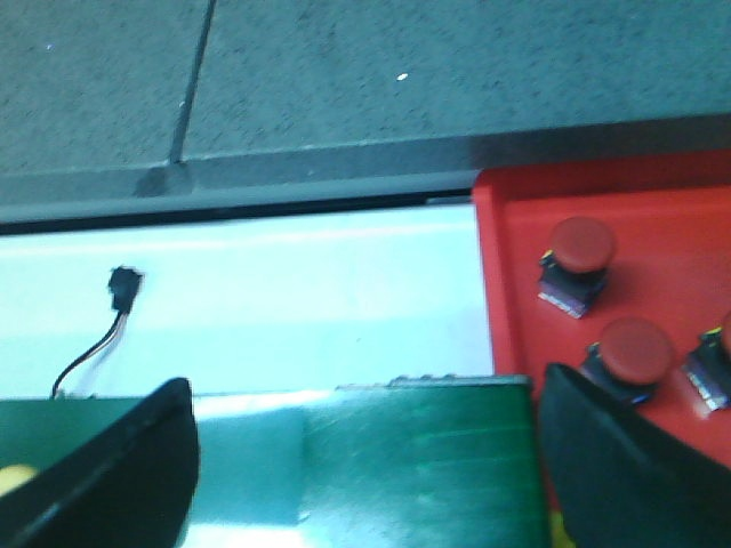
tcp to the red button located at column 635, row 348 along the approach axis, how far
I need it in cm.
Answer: 17.2 cm
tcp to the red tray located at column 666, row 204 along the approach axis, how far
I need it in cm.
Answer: 31.5 cm
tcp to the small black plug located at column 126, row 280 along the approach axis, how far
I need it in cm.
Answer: 32.9 cm
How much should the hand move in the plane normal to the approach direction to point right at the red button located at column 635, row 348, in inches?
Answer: Right by 5.6 in, down by 3.2 in
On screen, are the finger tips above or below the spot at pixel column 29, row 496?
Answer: Above
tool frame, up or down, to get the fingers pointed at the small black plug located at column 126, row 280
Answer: Down
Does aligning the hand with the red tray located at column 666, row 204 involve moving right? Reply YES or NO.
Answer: YES
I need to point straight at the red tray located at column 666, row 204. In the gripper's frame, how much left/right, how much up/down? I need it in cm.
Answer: Right by 22.2 cm, down by 3.8 cm
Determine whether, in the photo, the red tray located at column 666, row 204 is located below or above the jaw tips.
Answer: Above
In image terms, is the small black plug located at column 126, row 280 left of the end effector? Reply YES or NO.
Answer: YES
